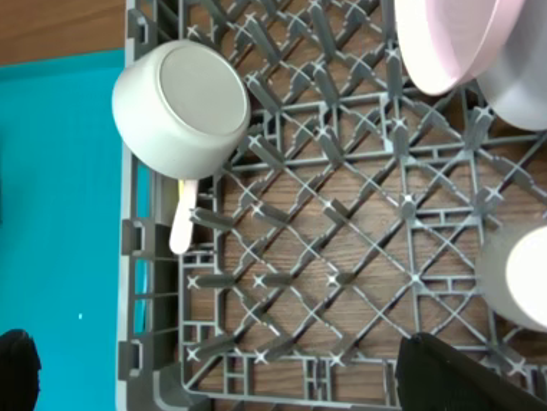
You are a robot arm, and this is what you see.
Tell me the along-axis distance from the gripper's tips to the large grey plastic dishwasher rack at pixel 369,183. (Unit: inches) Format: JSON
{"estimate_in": 11}
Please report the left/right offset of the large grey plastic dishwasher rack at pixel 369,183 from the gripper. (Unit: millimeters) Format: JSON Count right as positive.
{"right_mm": 127}
